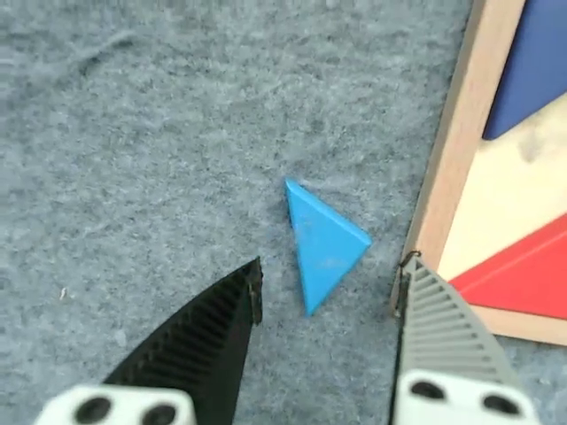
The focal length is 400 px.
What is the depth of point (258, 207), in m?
0.13
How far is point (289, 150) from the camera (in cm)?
12.8
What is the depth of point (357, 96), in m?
0.12
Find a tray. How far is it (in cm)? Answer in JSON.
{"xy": [452, 150], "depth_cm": 12.0}
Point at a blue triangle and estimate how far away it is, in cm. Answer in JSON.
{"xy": [324, 243], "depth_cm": 13.0}
